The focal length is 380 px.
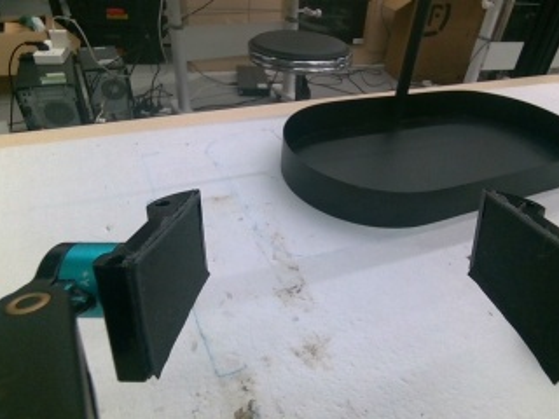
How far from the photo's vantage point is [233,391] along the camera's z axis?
16.4cm

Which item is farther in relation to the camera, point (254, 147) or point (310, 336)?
point (254, 147)

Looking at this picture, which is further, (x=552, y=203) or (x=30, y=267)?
(x=552, y=203)

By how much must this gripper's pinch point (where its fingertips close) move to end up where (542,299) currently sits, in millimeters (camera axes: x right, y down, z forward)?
(37, 11, -38)

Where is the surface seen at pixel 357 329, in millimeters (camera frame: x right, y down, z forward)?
(40, 61, 191)

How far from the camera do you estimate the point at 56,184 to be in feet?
0.938

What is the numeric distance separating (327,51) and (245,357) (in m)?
1.063

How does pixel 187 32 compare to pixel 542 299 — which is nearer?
pixel 542 299

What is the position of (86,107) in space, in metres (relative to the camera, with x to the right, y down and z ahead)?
(-0.677, -0.361, 1.381)

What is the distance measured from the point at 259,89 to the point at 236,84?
197 millimetres

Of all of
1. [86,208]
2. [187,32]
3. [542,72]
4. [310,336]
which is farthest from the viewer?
[187,32]

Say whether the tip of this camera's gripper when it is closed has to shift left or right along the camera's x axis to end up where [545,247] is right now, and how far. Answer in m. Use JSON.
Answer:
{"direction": "right", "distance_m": 0.038}

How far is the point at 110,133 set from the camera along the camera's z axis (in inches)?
13.97

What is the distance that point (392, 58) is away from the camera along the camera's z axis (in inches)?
102.64

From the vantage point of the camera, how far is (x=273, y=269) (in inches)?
8.75

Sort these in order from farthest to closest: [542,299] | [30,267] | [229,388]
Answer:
1. [30,267]
2. [229,388]
3. [542,299]

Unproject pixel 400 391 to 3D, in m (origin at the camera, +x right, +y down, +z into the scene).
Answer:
(0.054, 0.081, 0.165)

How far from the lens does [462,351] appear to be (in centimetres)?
18.1

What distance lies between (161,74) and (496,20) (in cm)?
183.9

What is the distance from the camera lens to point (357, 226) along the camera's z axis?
0.257m

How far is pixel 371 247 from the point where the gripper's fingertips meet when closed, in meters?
0.135

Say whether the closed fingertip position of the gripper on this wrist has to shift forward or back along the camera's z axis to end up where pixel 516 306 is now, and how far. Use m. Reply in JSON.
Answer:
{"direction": "back", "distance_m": 0.029}

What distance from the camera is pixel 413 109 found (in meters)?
0.390

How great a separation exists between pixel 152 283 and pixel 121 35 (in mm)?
2678

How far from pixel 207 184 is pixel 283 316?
0.441 ft

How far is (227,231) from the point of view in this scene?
0.249 m

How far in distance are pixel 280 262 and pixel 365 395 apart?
0.089 m
